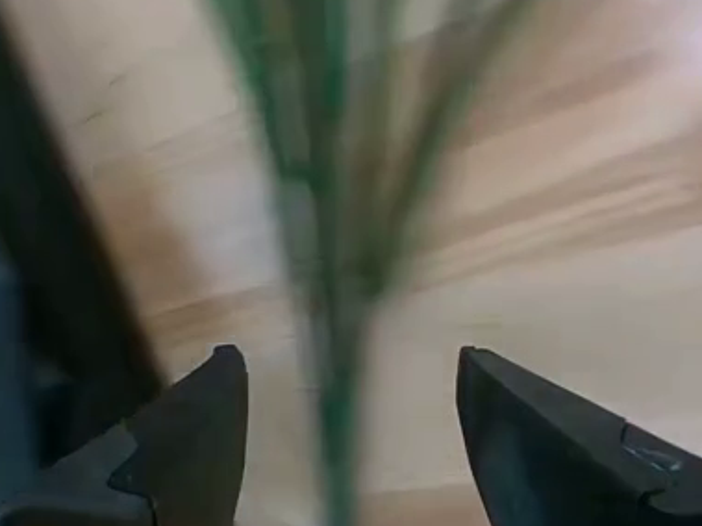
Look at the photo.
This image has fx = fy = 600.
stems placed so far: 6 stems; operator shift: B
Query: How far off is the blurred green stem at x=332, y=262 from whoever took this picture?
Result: I'd say 117mm.
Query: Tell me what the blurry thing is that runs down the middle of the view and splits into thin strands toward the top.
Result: It looks like a bunch of green plant stems, possibly artificial.
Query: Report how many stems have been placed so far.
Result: 6 stems have been placed so far.
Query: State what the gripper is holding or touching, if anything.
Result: The gripper doesn't appear to be holding anything; its jaws are open.
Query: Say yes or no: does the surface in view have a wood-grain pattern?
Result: Yes, it does.
